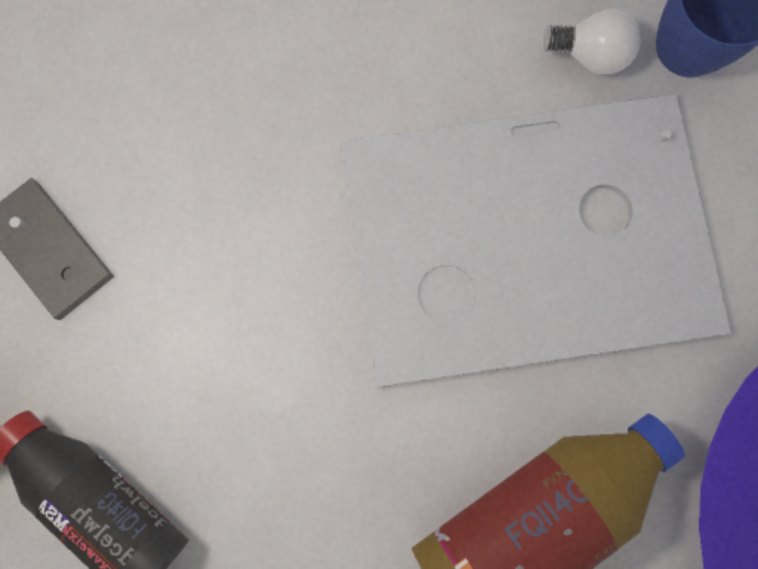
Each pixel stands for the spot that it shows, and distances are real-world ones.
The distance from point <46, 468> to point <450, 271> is 25cm.
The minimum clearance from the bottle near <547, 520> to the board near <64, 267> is 24cm.
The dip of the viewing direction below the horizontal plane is 81 deg.
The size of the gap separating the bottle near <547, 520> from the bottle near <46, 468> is 13cm.
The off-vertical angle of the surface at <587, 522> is 85 deg.
